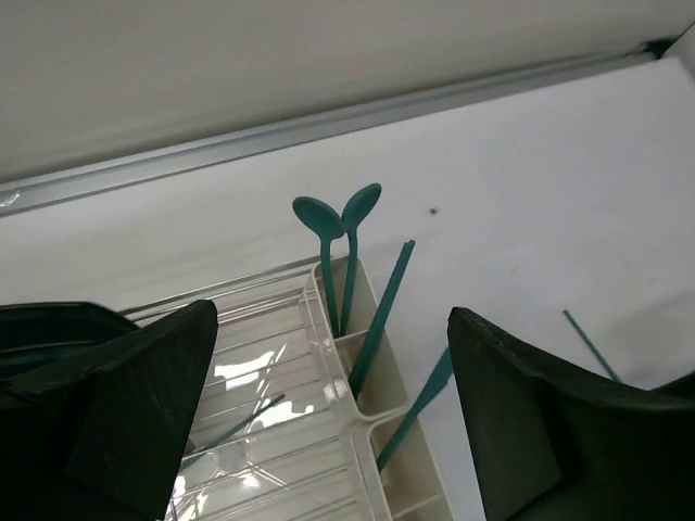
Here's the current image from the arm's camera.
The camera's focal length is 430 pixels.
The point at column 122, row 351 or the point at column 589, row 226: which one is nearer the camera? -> point at column 122, row 351
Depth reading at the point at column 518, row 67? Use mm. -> 671
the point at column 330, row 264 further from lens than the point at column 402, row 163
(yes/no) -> No.
